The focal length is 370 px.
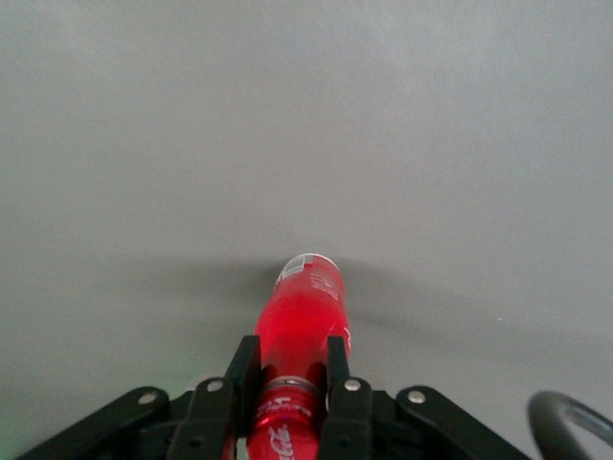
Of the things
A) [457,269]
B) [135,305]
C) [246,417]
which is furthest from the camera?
[135,305]

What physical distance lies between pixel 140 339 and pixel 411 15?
0.37 m

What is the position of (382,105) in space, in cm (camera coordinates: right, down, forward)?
(5.7, -9.9, 29.4)

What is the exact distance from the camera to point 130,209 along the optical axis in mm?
325

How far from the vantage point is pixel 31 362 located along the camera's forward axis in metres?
0.37

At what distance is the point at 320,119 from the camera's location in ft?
0.98

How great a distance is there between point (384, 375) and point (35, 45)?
16.27 inches

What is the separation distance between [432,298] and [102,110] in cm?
32.6

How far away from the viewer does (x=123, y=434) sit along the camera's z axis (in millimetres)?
92

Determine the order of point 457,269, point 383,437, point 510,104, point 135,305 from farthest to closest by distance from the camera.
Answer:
1. point 135,305
2. point 457,269
3. point 510,104
4. point 383,437

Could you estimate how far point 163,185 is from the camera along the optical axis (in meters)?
0.32

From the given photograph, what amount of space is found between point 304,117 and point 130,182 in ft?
0.53

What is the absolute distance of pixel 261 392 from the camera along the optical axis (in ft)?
0.42

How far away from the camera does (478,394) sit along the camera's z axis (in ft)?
1.15

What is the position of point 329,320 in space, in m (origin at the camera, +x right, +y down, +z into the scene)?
(0.009, 0.042, 0.174)

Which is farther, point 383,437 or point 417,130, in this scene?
point 417,130

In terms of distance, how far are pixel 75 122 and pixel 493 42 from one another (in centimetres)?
34.3

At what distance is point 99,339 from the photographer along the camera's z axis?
35.7cm

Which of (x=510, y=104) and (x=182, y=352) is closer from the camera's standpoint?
(x=510, y=104)

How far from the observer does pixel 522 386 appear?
1.134ft

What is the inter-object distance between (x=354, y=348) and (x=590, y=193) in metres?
0.24

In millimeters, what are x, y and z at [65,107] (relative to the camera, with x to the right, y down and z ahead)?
(-206, -103, 307)

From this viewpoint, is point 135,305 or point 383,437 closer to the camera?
point 383,437
